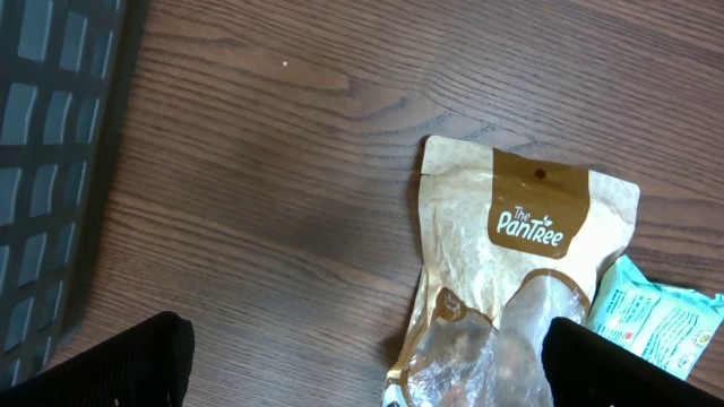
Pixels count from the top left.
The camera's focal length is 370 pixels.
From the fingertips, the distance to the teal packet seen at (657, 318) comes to 24.5 centimeters.
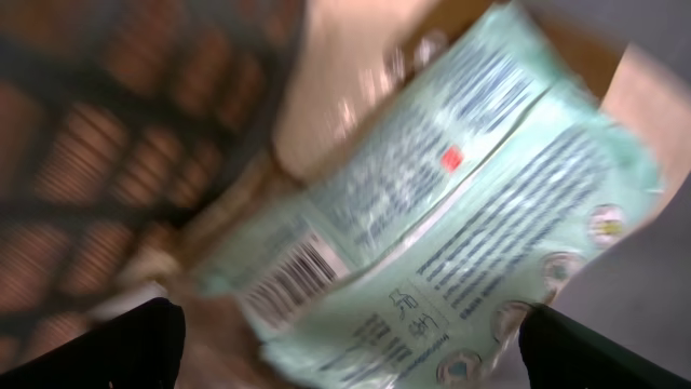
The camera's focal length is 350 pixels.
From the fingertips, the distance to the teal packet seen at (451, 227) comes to 3.9 centimeters.
